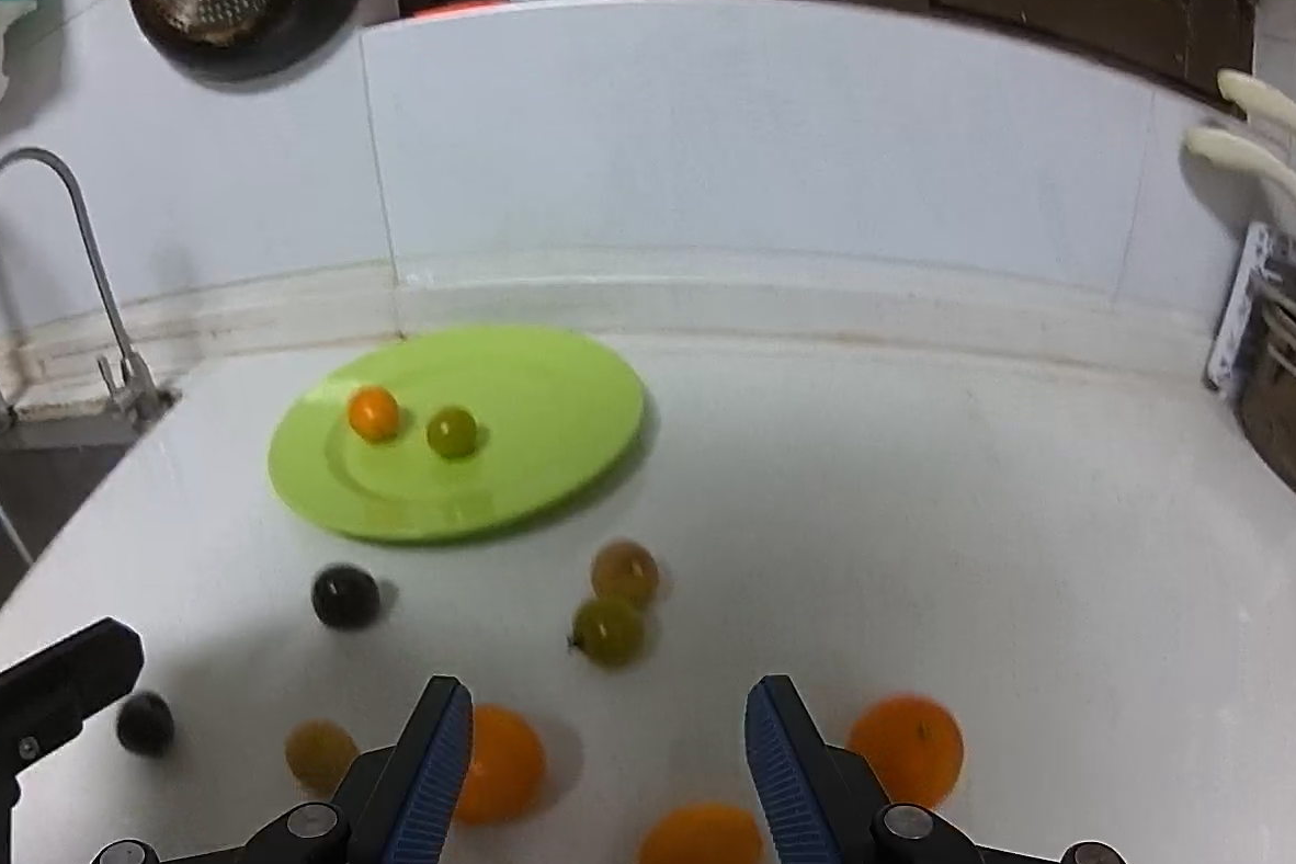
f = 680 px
If you cropped inward from the right edge of this photo, which would be cut off first, the tap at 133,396 or the green fruit at 607,634? the green fruit
Could the gripper sweep through the whole left half of the photo and hit the tap? yes
After rotating the image 360 degrees, does the green fruit at 607,634 appear to the left of the orange at 912,742? yes
If the photo were a map with north at the top, would the tap be north of the orange at 912,742? yes
